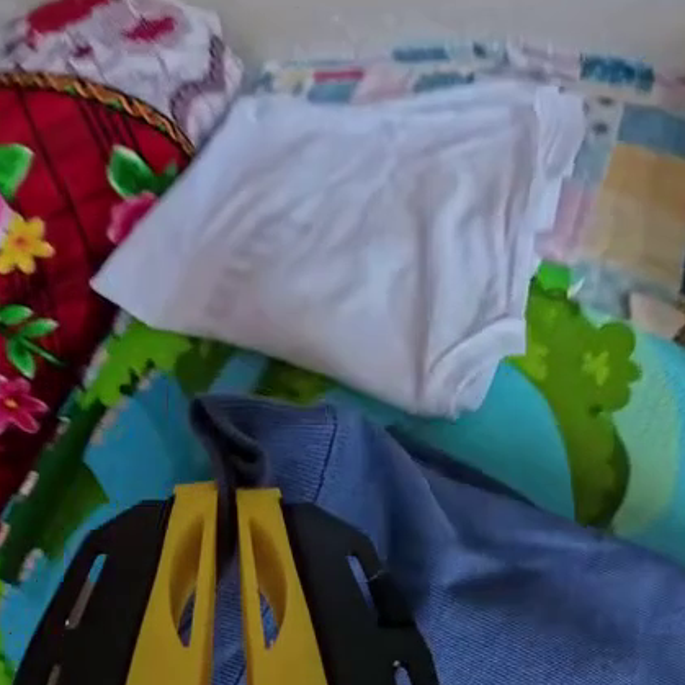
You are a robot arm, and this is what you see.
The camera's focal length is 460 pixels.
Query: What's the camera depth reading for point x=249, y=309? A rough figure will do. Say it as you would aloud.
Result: Thirty-eight centimetres
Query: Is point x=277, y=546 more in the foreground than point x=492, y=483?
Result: Yes
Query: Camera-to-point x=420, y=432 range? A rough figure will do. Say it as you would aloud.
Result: Twenty-nine centimetres
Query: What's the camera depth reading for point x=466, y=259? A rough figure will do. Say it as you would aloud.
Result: Thirty-two centimetres
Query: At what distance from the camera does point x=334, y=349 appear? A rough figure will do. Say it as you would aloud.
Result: Thirty-three centimetres
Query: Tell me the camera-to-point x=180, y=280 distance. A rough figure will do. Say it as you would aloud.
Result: Forty-five centimetres
